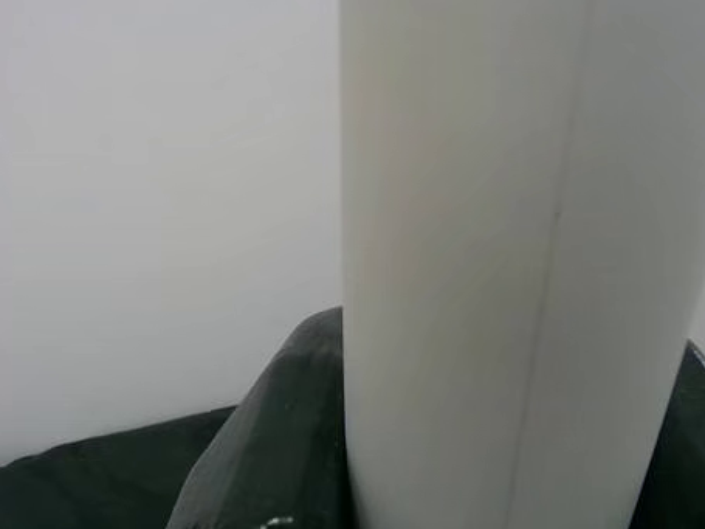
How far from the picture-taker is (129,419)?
21.94 inches

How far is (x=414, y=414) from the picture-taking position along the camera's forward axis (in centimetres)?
5.6

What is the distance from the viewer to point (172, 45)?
0.469 meters

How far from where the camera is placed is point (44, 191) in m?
0.458

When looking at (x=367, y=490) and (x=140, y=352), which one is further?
(x=140, y=352)

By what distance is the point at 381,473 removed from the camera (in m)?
0.060

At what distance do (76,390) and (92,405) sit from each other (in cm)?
2.0

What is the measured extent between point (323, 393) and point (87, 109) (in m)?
0.443

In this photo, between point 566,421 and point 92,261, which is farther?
point 92,261

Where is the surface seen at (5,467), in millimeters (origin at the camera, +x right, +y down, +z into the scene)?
(-267, 158, 507)

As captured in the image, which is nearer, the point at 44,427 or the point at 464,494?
the point at 464,494

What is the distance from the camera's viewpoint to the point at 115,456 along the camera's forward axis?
53.7 cm

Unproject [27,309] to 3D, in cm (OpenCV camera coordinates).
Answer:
(-23.4, 3.3, 47.8)

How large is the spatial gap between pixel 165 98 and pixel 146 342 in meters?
0.199

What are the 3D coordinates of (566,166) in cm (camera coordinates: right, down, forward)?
(1.8, -0.8, 5.3)

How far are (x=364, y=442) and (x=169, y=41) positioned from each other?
460 millimetres

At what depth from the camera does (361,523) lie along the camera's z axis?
6.4 centimetres

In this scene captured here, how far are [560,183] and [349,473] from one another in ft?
0.116

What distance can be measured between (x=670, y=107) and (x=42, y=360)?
52.3cm

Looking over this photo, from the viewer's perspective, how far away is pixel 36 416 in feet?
1.668

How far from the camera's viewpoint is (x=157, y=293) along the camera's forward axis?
531mm
